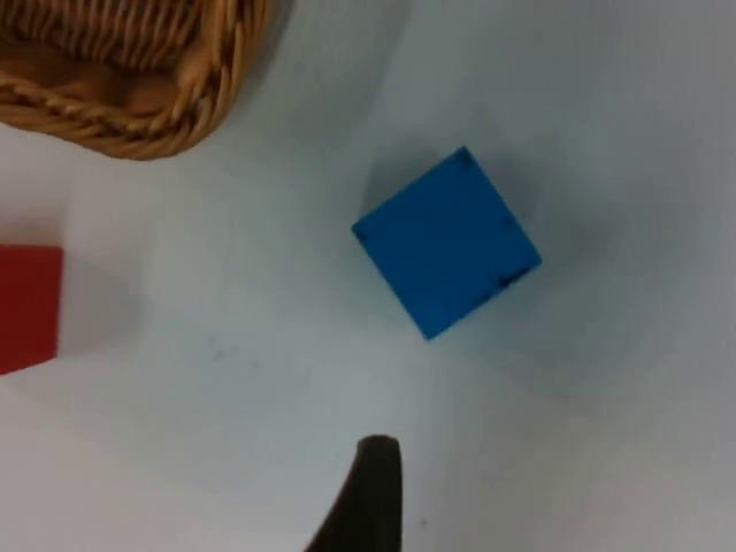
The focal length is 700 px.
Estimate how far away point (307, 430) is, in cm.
30.4
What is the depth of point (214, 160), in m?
0.302
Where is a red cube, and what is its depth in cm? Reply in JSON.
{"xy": [25, 304], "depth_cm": 27.6}
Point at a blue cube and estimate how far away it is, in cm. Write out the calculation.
Pixel: (447, 242)
Edge pixels: (388, 283), (504, 203)
Span in pixels = sqrt((504 - 388)^2 + (283 - 203)^2) = 141 px
Real span: about 5.0 cm
Depth = focal length * real span / span in pixels = 700 * 5.0 / 141 = 24.8 cm
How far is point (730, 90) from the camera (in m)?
0.296
